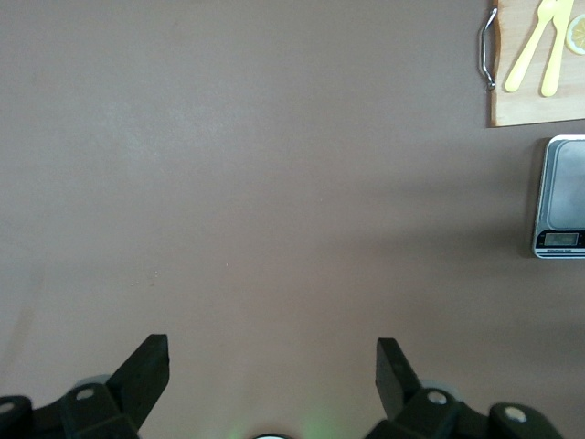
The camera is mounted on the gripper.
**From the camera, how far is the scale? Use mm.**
The scale has a depth from the camera of 559 millimetres.

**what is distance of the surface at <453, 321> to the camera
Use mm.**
The depth at the surface at <453, 321> is 644 millimetres.

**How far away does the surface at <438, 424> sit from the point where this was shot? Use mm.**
The image puts the surface at <438, 424> at a depth of 97 millimetres.

